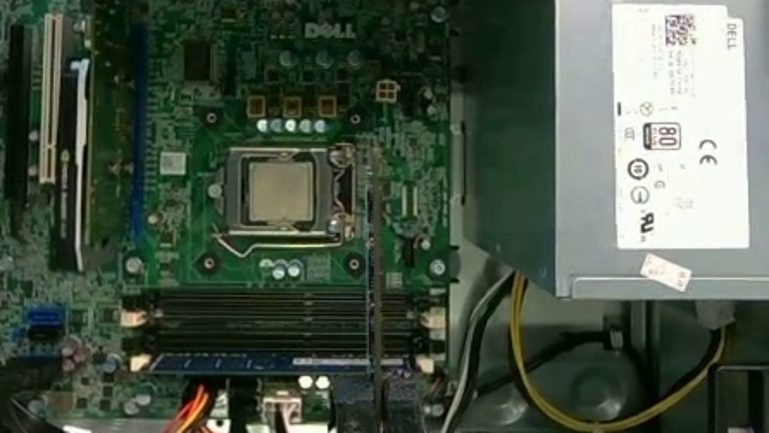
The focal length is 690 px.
Straight-line distance, the motherboard @ (218, 166) to the CPU socket @ (278, 195): 1.4 inches.
The CPU socket has a width of 2.1 inches.
In camera coordinates, the CPU socket has a depth of 13.8 inches.
